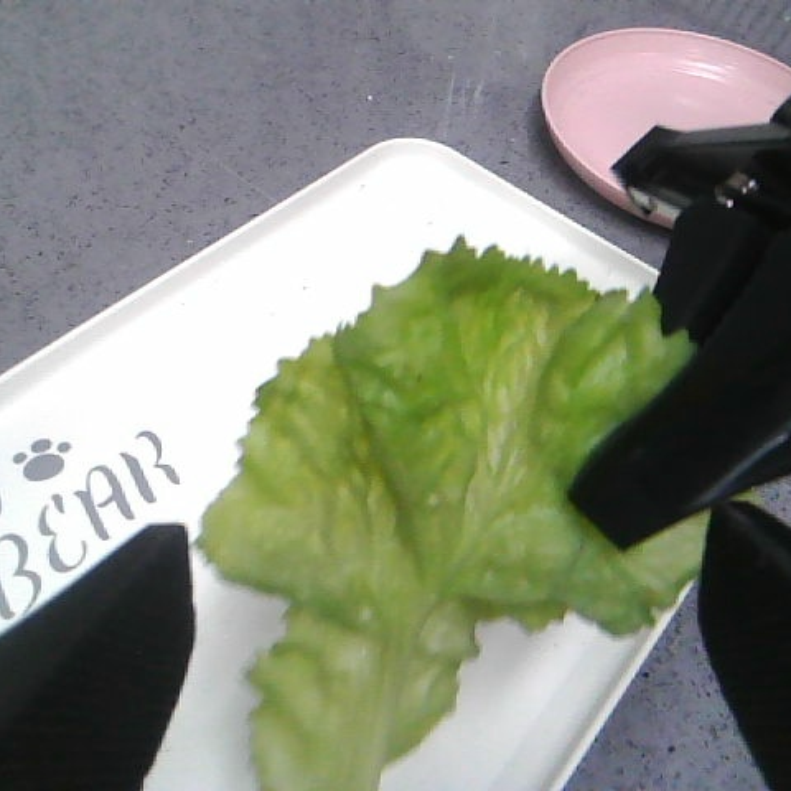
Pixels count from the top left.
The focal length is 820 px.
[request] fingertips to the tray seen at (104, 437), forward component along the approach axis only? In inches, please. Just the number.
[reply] 8.1
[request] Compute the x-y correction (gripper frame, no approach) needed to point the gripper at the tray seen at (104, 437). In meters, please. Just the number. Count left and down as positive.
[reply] +0.136, +0.082
